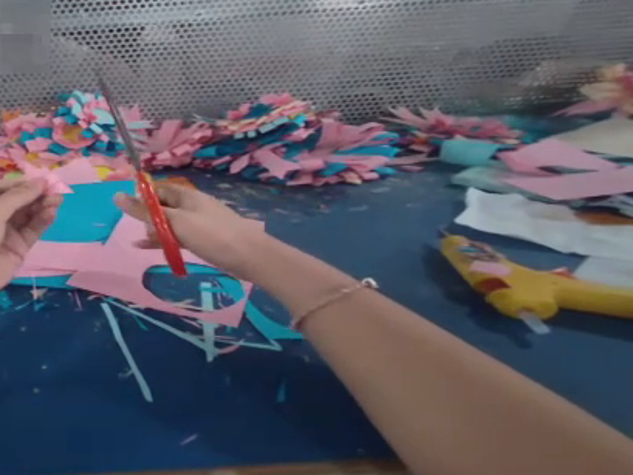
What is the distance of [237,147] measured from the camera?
2.250ft

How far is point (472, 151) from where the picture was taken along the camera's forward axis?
772mm

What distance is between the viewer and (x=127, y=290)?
39.3cm

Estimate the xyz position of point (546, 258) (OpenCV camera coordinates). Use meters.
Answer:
(0.161, 0.016, 0.569)

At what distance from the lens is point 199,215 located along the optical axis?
34.1cm

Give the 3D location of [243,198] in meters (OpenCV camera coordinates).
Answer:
(-0.066, -0.053, 0.605)

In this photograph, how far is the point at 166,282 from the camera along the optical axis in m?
0.414

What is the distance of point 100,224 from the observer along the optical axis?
18.94 inches

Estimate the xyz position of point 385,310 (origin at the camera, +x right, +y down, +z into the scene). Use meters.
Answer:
(0.030, 0.049, 0.329)

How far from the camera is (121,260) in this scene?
1.401 ft

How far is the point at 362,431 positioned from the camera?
0.334 m

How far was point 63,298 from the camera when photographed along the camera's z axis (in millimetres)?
368
